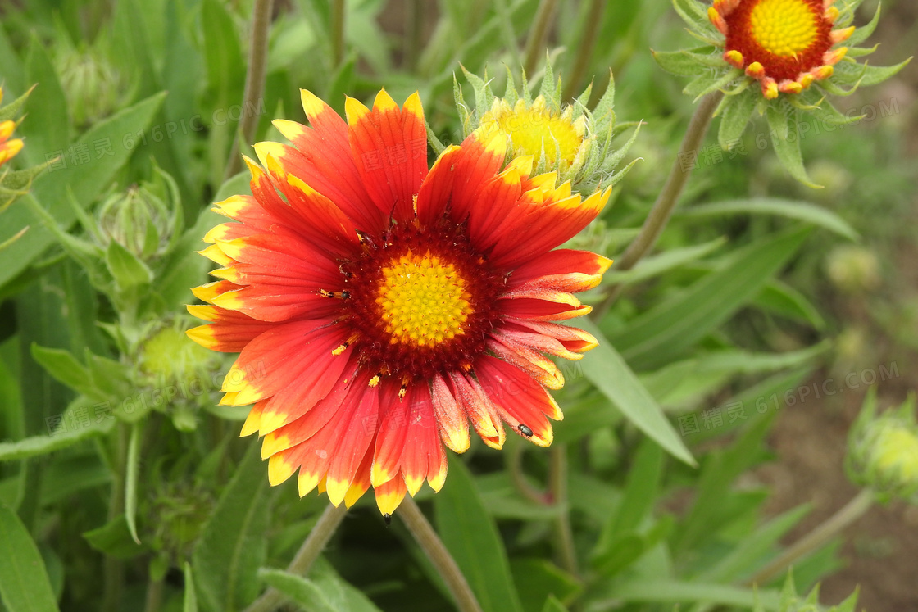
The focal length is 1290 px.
Q1. How far is the red and yellow flower at pixel (394, 300) from me, looking through this camera?
1: 15.6 cm
2: 10.9 cm
3: 22.5 cm
A1. 3

Q2. Along the viewing direction, how far away is the yellow disc florets at pixel (539, 131)?
1: 12.4 cm
2: 21.3 cm
A2. 2

Q3. please estimate depth for the unopened bud with yellow center at pixel (550, 129)
1: 12.4 cm
2: 21.3 cm
A3. 2

Q4. For the log: distance between the green stem at pixel (665, 194) and the red and yellow flower at pixel (394, 300)?
1: 5.8 cm
2: 10.0 cm
A4. 1

